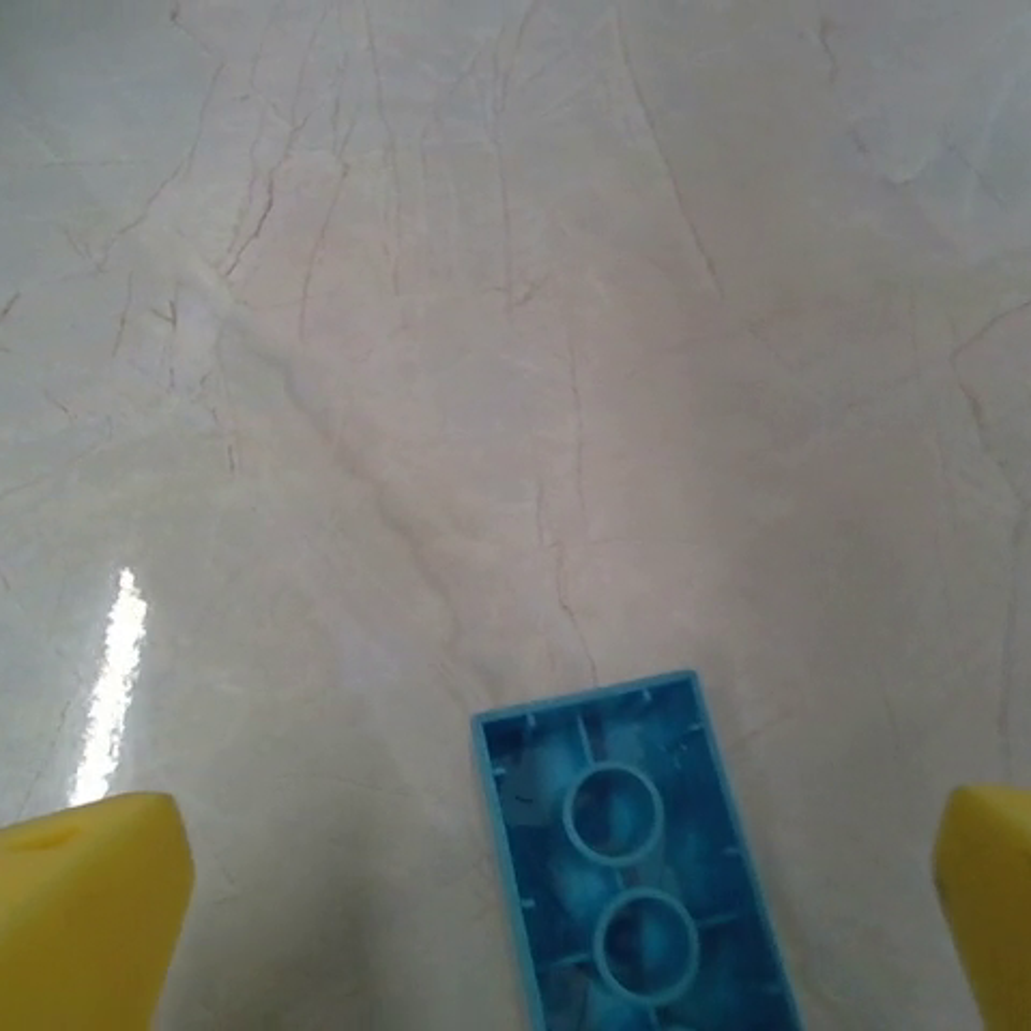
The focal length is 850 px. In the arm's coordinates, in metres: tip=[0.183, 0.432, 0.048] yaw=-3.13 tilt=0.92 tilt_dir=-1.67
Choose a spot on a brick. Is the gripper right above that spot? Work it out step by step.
Brick: pixel (632, 858)
Going straight down, the gripper lands at: (538, 852)
Offset right in the image ≈ 0.011 m
Offset up in the image ≈ -0.001 m
Image right, in the arm's axes = (cos(yaw), sin(yaw)) = (cos(-3.13), sin(-3.13)) = (-1.000, -0.012)
Image up, in the arm's axes = (-sin(yaw), cos(yaw)) = (0.012, -1.000)
Move = offset right * image right + offset up * image up = 0.011 * (-1.000, -0.012) + (-0.001) * (0.012, -1.000) = (-0.011, 0.001) m
Goal = tip + move = (0.183, 0.432) + (-0.011, 0.001) = (0.172, 0.433) m
Distance to move = sqrt((-0.011)^2 + 0.001^2) = 0.011 m
Lined up (within 0.02 m)? 0.011 < 0.02, so yes
